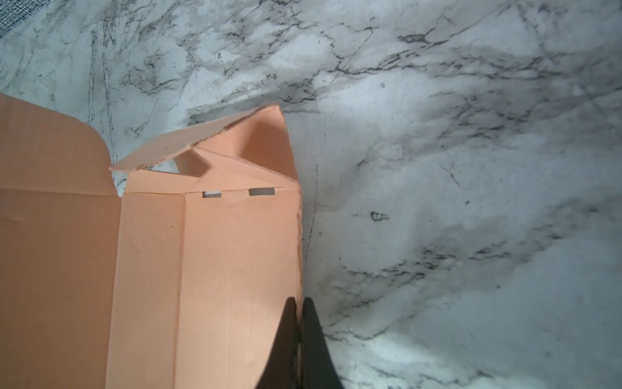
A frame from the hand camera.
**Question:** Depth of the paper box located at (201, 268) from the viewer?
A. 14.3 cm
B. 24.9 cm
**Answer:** A.

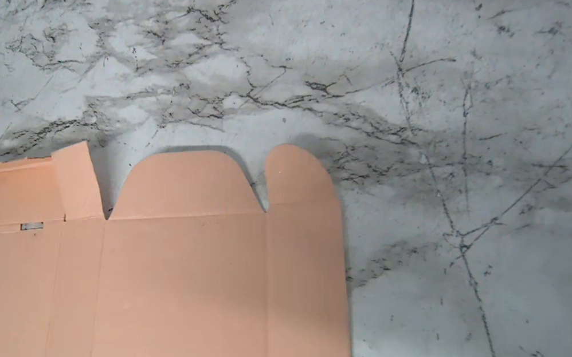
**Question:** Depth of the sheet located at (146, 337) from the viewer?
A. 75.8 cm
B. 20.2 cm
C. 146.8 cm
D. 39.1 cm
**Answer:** B.

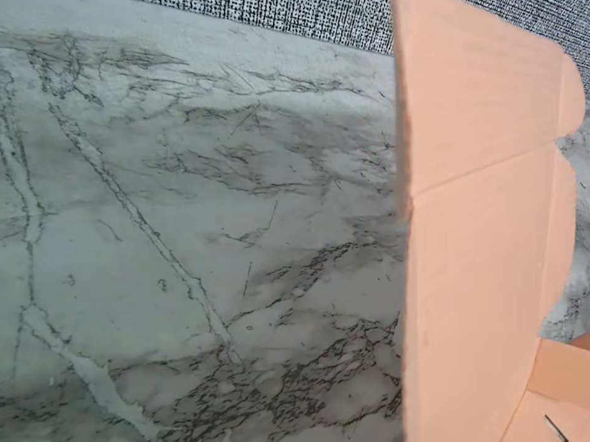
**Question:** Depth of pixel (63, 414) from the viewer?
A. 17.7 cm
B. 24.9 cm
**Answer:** A.

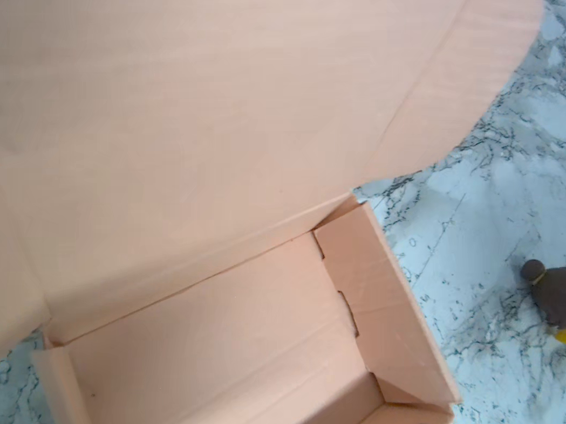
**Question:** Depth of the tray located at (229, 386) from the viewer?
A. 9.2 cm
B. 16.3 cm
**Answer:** B.

